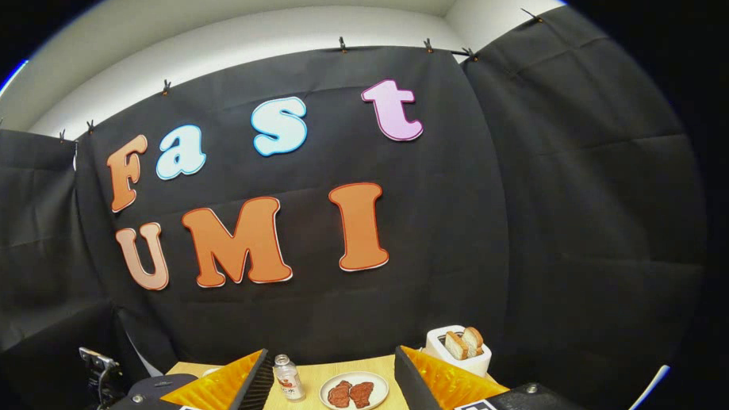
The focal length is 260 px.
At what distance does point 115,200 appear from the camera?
2.100ft

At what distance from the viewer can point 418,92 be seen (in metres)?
0.804

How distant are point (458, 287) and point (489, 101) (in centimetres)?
78.1

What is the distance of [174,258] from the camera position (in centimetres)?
67.2

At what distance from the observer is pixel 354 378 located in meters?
0.583

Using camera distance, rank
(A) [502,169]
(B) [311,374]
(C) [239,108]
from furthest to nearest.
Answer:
1. (A) [502,169]
2. (C) [239,108]
3. (B) [311,374]

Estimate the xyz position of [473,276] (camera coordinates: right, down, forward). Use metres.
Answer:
(0.378, 0.259, 0.783)

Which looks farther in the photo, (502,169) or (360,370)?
(502,169)

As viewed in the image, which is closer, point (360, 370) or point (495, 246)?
point (360, 370)

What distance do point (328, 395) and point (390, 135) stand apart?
0.891m

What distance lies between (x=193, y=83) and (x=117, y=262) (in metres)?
0.878

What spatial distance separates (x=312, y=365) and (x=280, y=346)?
0.137 metres

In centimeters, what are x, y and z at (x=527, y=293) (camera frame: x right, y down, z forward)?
(57.7, 31.0, 70.3)

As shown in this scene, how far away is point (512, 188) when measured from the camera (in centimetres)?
79.8

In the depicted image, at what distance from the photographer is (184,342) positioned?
0.662 m

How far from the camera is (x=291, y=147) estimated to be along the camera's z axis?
734mm

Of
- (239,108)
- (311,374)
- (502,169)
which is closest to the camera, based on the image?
(311,374)

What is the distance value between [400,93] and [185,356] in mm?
1428

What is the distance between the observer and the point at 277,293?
71.1cm

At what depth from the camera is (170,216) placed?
2.218 ft

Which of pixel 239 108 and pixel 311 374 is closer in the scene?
pixel 311 374

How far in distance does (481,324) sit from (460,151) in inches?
27.58

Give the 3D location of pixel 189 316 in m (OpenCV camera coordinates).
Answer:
(-0.623, 0.440, 0.670)
